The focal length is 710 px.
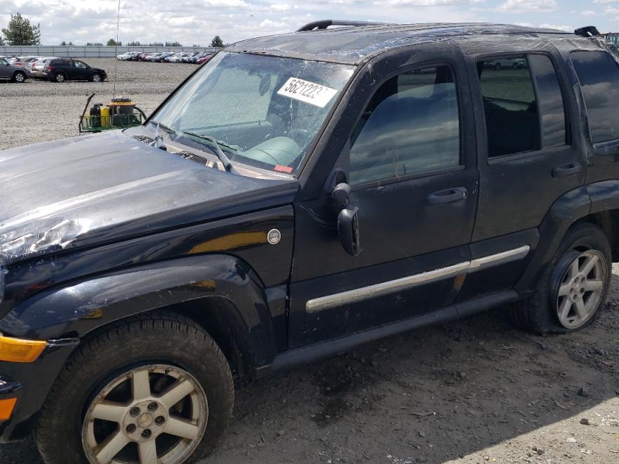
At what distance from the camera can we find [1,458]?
3.44m

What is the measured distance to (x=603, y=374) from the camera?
15.0 ft

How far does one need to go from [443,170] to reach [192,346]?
1.73 m

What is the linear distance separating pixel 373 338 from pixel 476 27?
2169 mm

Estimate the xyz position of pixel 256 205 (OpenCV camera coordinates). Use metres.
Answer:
(-0.25, -0.12, 3.28)

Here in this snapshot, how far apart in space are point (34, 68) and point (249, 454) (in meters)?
37.0

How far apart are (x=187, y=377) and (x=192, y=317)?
31cm

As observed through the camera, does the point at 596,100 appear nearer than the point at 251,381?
No

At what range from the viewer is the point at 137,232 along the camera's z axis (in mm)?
3002

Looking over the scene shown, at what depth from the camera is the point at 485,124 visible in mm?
4153

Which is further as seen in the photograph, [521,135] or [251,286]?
[521,135]

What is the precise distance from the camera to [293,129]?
3.69 metres

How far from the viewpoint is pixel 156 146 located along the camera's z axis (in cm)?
404

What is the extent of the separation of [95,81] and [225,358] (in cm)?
3687

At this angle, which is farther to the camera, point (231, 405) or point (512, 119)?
point (512, 119)

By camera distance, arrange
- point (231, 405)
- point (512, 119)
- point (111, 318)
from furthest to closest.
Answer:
point (512, 119) → point (231, 405) → point (111, 318)

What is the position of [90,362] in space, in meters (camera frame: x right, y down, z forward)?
(-0.92, 0.55, 2.92)

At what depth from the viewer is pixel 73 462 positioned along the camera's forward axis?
121 inches

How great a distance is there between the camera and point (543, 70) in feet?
15.0

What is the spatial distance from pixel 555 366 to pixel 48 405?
3.21m

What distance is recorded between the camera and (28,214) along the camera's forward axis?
3.12 m

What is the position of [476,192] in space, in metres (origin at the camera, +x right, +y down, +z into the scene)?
(0.94, -0.22, 4.08)

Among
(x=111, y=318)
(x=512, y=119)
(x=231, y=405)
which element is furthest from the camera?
(x=512, y=119)
